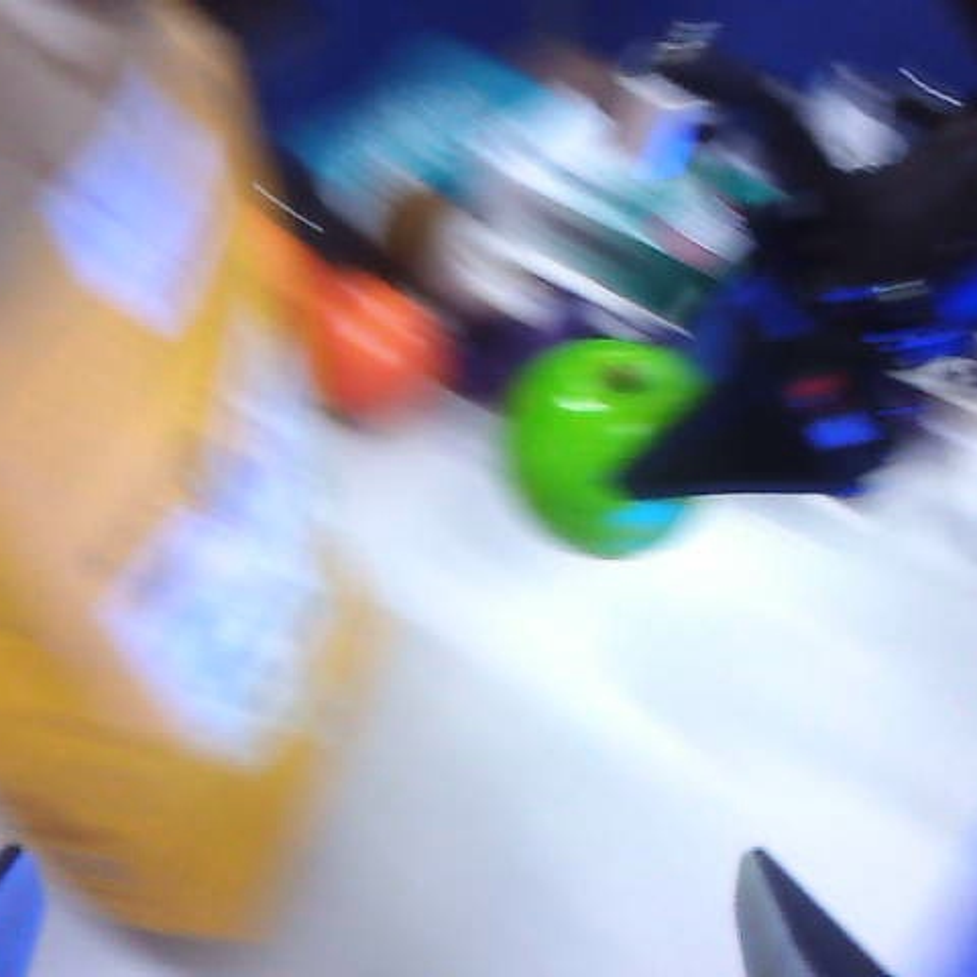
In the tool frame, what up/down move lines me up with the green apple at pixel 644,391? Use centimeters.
4.1 down
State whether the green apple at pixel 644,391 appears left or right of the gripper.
right
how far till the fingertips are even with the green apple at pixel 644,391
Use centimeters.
22.0
